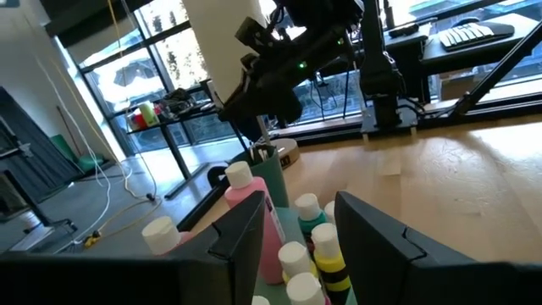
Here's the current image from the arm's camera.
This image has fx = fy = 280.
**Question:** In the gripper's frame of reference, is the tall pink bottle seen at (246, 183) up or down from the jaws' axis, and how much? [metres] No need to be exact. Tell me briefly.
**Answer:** You'd move 0.08 metres down.

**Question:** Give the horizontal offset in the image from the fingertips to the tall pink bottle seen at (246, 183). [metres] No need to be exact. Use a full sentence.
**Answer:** With respect to the gripper tips, the lateral displacement of the tall pink bottle seen at (246, 183) is 0.04 metres left.

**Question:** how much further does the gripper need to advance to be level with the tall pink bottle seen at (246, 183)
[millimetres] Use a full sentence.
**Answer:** Projected onto the approach axis, the distance from the fingertips to the tall pink bottle seen at (246, 183) comes to 185 millimetres.

